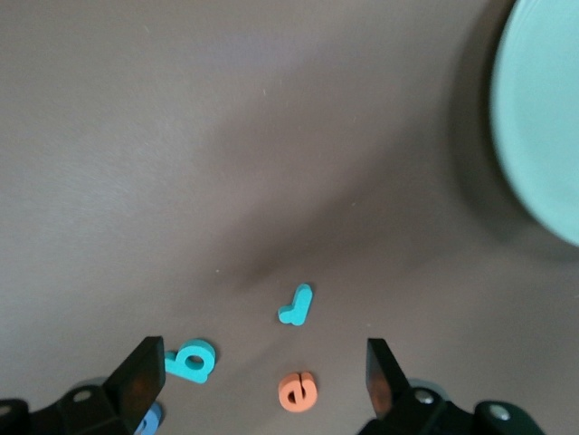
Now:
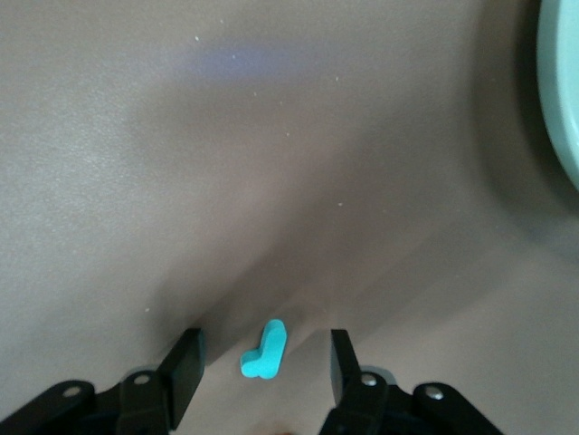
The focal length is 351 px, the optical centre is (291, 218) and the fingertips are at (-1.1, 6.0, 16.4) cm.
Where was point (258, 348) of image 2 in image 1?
[291, 303]
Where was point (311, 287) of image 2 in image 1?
[330, 262]
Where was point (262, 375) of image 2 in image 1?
[294, 322]
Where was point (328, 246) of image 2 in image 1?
[344, 233]
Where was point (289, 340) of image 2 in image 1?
[314, 298]
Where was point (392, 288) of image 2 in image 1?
[389, 267]
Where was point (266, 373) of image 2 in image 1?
[296, 321]
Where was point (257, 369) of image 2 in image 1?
[290, 318]
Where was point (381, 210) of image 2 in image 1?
[382, 210]
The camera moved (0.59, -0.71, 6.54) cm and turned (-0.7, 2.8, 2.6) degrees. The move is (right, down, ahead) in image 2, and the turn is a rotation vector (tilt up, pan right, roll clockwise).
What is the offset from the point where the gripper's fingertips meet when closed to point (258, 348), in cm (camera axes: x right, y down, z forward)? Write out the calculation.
In image 1: (291, 303)
Lens distortion: small
With the camera's turn undone = (291, 303) rotated by (0.7, -2.8, -2.6) degrees = (278, 299)
Shift in y = 299 - 348 = -49 px
Pixels from centre = 299 - 218 = 81 px
Depth = (focal length * move down - pixels from centre * move ahead) / shift = (351 * (-0.71) - 81 * 6.54) / (-49) = (-249.21 - 529.74) / (-49) = -778.95 / (-49) = 15.9 cm
Right of the camera = (x - centre x) * depth / focal length = (258 - 291) * 15.9 / 351 = -1.5 cm
Down from the camera = (y - centre y) * depth / focal length = (348 - 218) * 15.9 / 351 = 5.9 cm
From the fingertips = (right, down, depth) - fingertips = (-1.5, 5.9, 15.9) - (-1.1, 6.0, 16.4) = (-0.4, -0.1, -0.5) cm
Is that point where the fingertips would close? yes
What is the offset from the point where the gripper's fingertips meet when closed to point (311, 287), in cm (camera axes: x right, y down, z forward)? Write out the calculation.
In image 1: (330, 262)
Lens distortion: small
With the camera's turn undone = (330, 262) rotated by (0.7, -2.8, -2.6) degrees = (315, 256)
Shift in y = 256 - 287 = -31 px
Pixels from centre = 256 - 218 = 38 px
Depth = (focal length * move down - pixels from centre * move ahead) / shift = (351 * (-0.71) - 38 * 6.54) / (-31) = (-249.21 - 248.52) / (-31) = -497.73 / (-31) = 16.1 cm
Right of the camera = (x - centre x) * depth / focal length = (311 - 291) * 16.1 / 351 = 0.9 cm
Down from the camera = (y - centre y) * depth / focal length = (287 - 218) * 16.1 / 351 = 3.2 cm
From the fingertips = (right, down, depth) - fingertips = (0.9, 3.2, 16.1) - (-1.1, 6.0, 16.4) = (2.0, -2.8, -0.3) cm
Is that point where the fingertips would close? no
